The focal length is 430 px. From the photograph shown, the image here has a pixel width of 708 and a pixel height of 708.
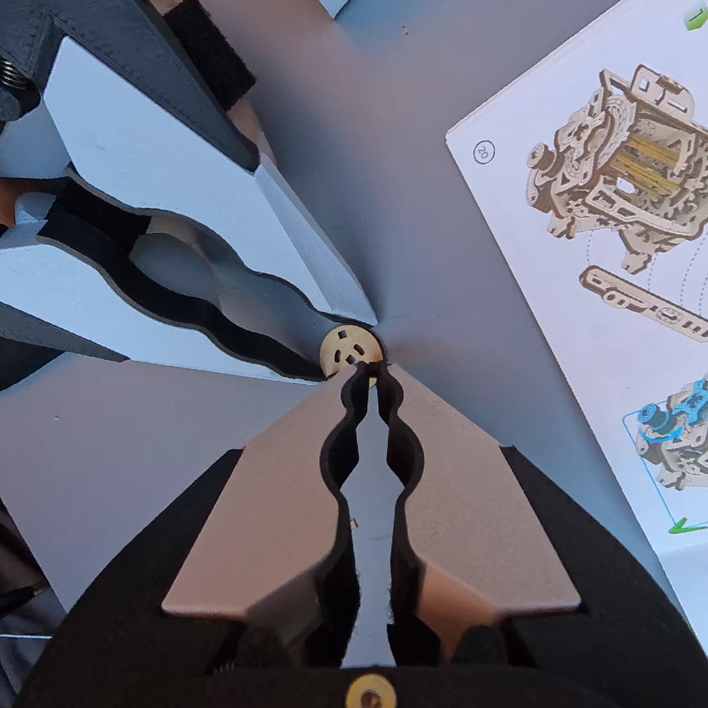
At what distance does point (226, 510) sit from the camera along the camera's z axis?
0.259 feet

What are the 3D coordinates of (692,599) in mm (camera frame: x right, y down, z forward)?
(113, 82, 128)

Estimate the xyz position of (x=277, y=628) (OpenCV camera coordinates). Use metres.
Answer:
(-0.011, 0.043, 0.063)

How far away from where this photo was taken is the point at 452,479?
84mm

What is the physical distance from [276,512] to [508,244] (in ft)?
0.36

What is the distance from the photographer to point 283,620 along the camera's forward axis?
2.49 inches

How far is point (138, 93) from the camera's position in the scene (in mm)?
101

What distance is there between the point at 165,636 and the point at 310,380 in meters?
0.11

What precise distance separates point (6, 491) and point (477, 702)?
321 millimetres

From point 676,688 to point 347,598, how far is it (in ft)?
0.53

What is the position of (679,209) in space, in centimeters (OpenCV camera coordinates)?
(9.1, -3.9, 12.1)

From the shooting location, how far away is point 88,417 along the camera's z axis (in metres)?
0.23

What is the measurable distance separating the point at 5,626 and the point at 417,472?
0.36 metres

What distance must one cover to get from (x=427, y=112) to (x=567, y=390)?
0.10 metres

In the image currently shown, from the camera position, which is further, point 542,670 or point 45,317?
point 45,317

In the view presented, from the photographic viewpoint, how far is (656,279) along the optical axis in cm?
12.4

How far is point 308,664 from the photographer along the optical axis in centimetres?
19.1

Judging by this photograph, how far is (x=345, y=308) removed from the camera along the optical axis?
144 millimetres

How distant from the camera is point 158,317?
13.3 centimetres
